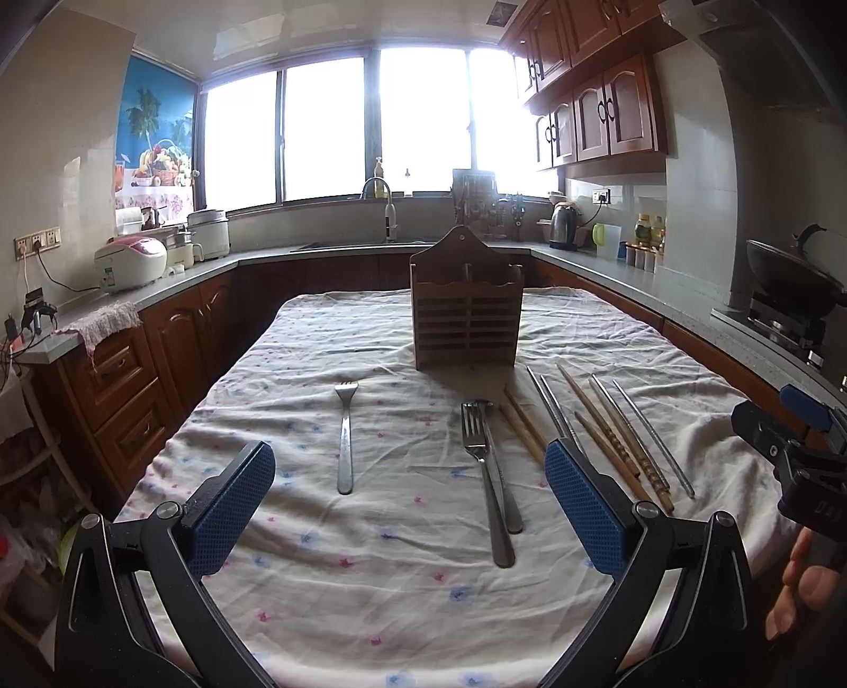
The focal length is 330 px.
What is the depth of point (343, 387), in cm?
38.1
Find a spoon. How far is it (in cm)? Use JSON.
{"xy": [501, 477], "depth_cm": 25.2}
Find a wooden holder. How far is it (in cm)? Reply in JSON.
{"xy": [466, 313], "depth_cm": 41.5}
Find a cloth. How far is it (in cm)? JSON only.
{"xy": [403, 598], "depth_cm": 15.5}
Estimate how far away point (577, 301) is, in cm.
72.2
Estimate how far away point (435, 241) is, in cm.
169.2
